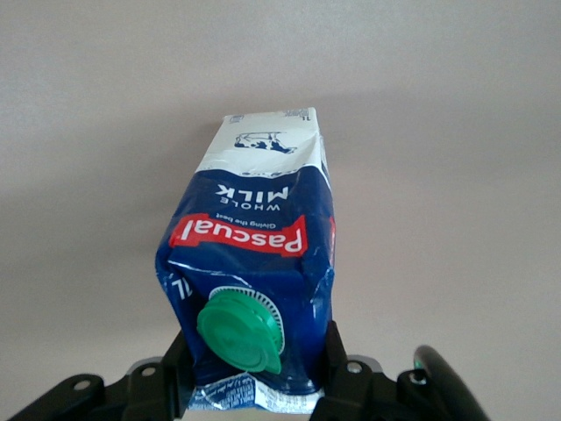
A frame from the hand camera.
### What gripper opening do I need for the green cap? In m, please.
~0.03 m

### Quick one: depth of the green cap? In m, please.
~0.12 m

